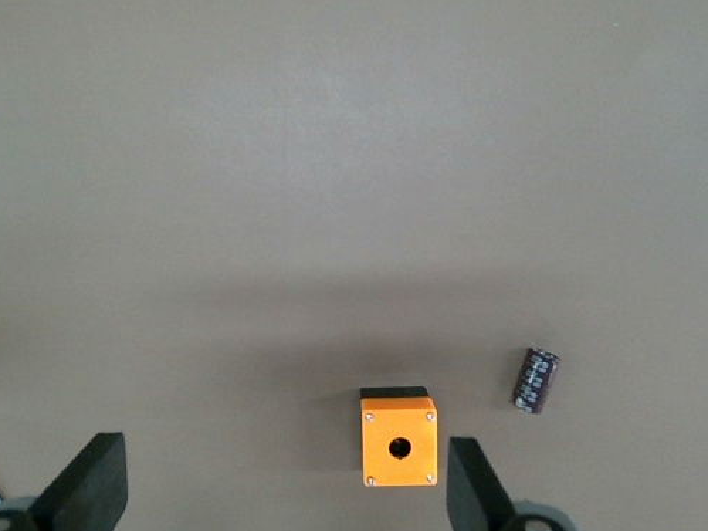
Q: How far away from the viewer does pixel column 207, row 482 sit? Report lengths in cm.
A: 60.7 centimeters
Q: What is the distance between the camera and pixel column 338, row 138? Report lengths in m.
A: 0.557 meters
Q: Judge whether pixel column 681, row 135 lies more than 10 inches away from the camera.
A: yep
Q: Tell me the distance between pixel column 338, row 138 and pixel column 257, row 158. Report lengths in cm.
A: 8.5 centimeters
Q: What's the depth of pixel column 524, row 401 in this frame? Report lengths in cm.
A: 58.1 centimeters
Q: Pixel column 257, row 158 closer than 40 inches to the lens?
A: yep
